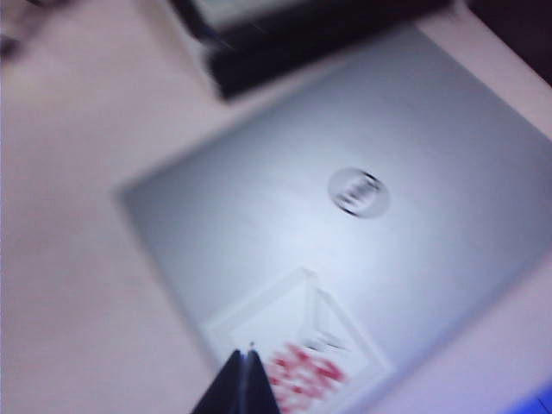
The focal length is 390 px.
Compute the norm of the vector from the surface at (390, 52) to the surface at (7, 213). I need it in cm. Roughly is fine. Format: JSON
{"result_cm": 36}

In this picture, how far from the camera is the surface at (34, 398) in cm? Roughly is fine. Format: JSON
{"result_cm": 27}

Need depth of the surface at (237, 371) from the camera. I need it in cm. Roughly is fine. Format: JSON
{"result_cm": 9}

Depth to the surface at (377, 243), please. I need it in cm. Roughly is fine. Format: JSON
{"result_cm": 29}

The surface at (15, 265) and the surface at (390, 52): which of them is farther from the lens? Format: JSON
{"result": "surface at (390, 52)"}

